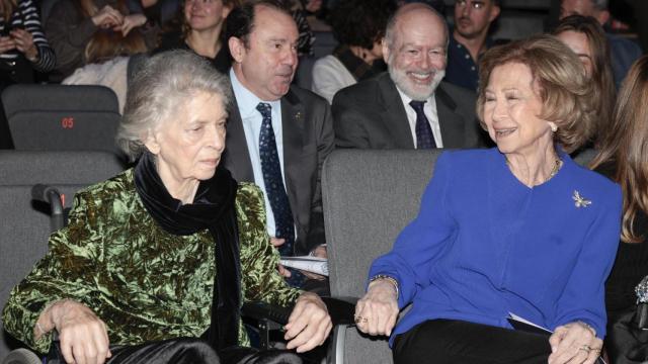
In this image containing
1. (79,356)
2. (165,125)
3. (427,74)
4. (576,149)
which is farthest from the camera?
(427,74)

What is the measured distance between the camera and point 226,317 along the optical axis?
287 cm

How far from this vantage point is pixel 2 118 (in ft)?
15.3

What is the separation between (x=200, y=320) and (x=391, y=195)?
792 mm

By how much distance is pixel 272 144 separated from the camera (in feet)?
12.7

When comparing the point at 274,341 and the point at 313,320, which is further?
the point at 274,341

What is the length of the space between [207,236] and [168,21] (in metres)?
3.28

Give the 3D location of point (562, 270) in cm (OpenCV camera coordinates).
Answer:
(74, 27, 297)

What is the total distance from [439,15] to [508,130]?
5.04ft

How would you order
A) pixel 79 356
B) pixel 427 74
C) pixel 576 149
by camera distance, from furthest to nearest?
pixel 427 74
pixel 576 149
pixel 79 356

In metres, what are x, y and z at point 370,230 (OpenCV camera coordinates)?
(0.15, 0.16, 3.20)

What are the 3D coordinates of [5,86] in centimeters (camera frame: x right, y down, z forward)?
(-187, -56, 562)

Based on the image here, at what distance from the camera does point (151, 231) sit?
2781 mm

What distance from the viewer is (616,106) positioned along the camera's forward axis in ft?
10.7

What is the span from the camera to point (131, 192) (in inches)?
110

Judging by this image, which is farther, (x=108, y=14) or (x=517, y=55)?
(x=108, y=14)

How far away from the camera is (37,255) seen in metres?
3.15

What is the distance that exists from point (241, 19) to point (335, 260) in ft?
4.69

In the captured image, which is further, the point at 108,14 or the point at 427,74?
the point at 108,14

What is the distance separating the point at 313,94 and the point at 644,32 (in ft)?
16.0

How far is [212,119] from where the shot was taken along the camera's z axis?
2.80 metres

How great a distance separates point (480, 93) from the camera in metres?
3.21

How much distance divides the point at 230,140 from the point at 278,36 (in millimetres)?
562
